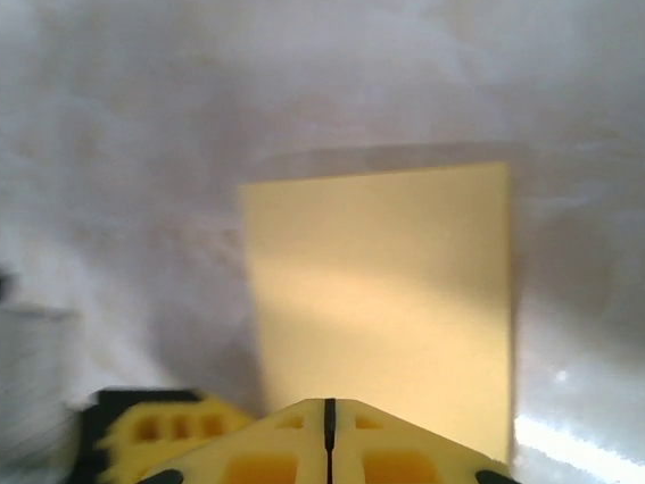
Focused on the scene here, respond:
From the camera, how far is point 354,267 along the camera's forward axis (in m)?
0.145

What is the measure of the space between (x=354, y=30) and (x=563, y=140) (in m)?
0.068

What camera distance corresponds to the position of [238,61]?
16.5 centimetres

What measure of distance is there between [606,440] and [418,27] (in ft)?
0.381

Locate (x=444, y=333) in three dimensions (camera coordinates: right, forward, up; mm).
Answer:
(35, 128, -27)

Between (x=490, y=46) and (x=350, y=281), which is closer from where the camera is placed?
(x=490, y=46)

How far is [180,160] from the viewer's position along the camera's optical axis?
194 mm

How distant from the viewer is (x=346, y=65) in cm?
13.7

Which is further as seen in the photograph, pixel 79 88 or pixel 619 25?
pixel 79 88

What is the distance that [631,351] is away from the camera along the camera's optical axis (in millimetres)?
100

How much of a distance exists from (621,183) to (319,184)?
8.5 centimetres

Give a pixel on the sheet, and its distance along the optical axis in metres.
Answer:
(380,282), 0.139 metres

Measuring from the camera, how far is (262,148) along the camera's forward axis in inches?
6.42

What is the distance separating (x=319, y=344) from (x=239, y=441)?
0.087 m

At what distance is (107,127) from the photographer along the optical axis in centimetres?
22.7

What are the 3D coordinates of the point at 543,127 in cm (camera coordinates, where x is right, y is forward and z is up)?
(5.3, 10.6, 2.7)

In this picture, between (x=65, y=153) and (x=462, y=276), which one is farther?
(x=65, y=153)

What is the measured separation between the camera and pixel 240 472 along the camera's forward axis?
0.231 feet
